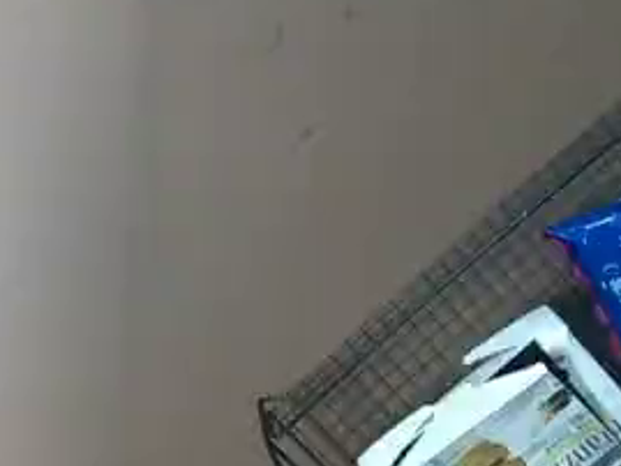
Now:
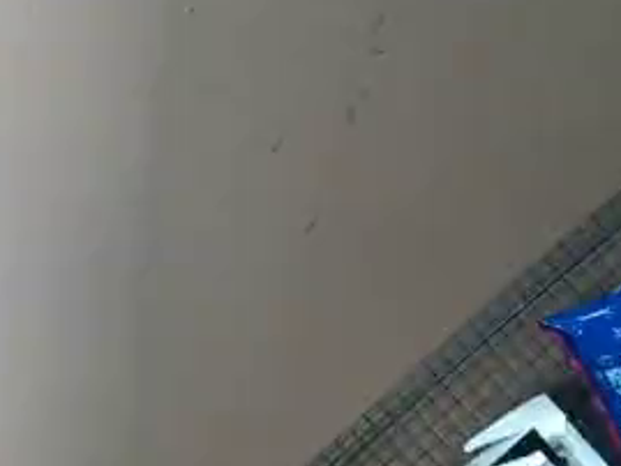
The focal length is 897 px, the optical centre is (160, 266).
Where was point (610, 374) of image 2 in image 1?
[615, 284]
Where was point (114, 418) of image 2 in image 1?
[106, 333]
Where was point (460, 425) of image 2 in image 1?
[460, 337]
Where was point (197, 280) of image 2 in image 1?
[190, 190]
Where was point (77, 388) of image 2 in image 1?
[68, 303]
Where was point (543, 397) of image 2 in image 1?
[544, 309]
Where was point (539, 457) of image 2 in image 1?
[539, 369]
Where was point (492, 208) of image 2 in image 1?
[497, 113]
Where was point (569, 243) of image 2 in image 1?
[575, 149]
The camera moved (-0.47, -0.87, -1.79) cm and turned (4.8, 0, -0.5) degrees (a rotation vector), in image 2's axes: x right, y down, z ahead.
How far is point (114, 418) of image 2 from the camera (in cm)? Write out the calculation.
Same point in image 1: (106, 333)
Lens distortion: small
Corrected for the turn = (106, 333) rotated by (-4.8, 0, 0.5) degrees = (105, 409)
Disparity in x = 105 - 114 = -9 px, too small to triangulate
Depth by eye ≈ 60.2 cm
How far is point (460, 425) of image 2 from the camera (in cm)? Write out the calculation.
Same point in image 1: (460, 337)
Lens distortion: small
Corrected for the turn = (460, 337) rotated by (-4.8, 0, 0.5) degrees = (462, 416)
Disparity in y = 416 - 425 = -9 px, too small to triangulate
Depth by eye ≈ 58.7 cm
